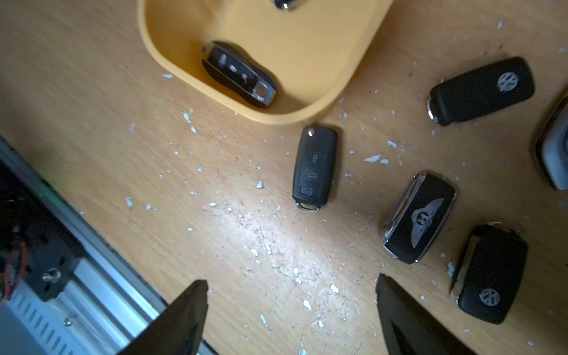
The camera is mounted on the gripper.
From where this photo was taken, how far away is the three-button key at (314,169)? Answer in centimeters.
16.9 cm.
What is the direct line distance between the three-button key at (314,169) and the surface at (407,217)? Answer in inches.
3.1 in.
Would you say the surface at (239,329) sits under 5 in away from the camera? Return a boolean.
False
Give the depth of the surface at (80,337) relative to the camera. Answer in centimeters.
22.2 cm.
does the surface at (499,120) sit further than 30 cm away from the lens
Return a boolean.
False
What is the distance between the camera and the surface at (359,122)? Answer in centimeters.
17.9 cm.
